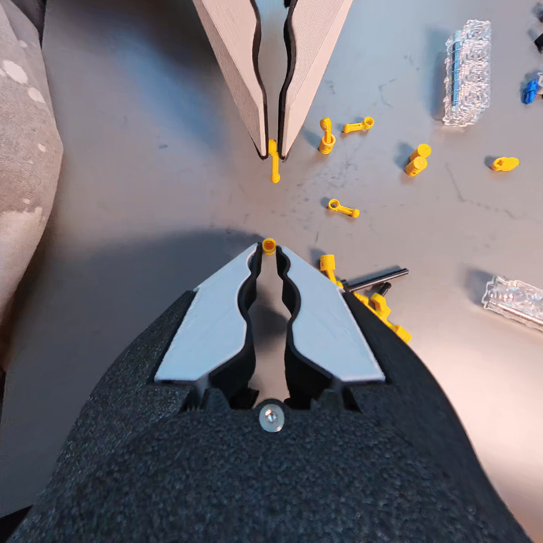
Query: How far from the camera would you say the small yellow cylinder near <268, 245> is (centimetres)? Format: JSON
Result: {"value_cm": 15.5}
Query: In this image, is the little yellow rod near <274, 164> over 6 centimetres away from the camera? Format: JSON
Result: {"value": true}
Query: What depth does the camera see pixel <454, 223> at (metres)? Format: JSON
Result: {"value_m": 0.165}
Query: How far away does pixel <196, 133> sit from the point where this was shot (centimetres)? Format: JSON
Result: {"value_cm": 16.5}
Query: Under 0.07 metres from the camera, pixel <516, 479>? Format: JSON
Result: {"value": false}
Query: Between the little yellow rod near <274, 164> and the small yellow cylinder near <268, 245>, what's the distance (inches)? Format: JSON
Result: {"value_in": 2.0}
